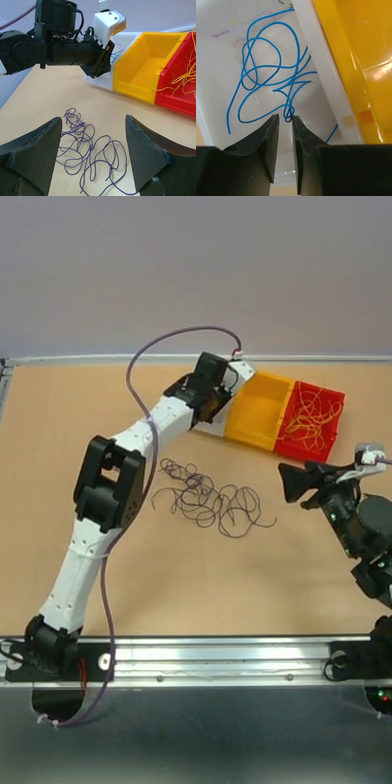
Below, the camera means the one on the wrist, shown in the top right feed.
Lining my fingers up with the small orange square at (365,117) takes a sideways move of 0.044 m to the right.
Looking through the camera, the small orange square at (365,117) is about 0.082 m away.
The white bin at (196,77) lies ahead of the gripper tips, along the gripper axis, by 0.019 m.
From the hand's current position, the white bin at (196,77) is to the left.
